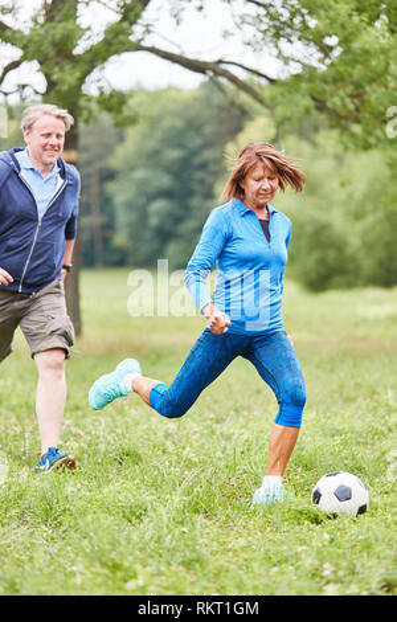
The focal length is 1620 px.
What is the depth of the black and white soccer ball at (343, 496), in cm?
874.2
